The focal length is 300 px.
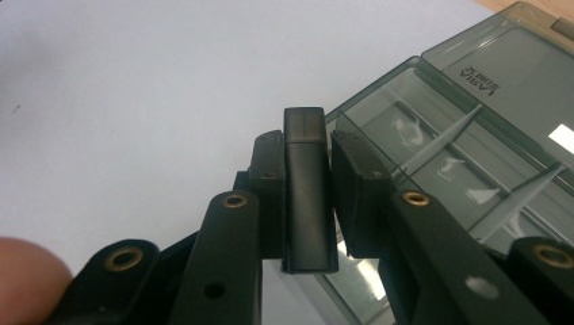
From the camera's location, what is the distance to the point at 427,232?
0.203ft

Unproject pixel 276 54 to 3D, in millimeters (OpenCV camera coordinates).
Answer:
(-8, -89, 243)

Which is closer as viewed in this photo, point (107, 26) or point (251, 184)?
point (251, 184)

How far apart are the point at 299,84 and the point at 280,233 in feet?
0.539

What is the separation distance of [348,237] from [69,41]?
0.315m

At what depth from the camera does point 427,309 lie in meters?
0.054

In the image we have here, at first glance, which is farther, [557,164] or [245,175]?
[557,164]

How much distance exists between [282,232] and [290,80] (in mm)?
168

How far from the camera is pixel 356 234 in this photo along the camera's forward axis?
0.272 feet

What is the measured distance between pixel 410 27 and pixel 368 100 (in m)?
0.108

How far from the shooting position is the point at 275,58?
241mm

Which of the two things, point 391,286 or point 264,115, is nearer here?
point 391,286

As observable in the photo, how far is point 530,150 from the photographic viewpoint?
15.3cm

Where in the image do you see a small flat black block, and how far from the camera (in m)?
(309, 190), 0.102 m

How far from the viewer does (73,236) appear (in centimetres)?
18.7

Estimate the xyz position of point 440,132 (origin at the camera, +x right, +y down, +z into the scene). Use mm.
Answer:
(106, -21, 202)

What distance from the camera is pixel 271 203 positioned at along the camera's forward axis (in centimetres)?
8.2

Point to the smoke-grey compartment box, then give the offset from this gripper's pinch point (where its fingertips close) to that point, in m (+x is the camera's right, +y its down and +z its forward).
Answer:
(475, 136), offset (0.118, -0.024, 0.084)

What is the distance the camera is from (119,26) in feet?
0.897
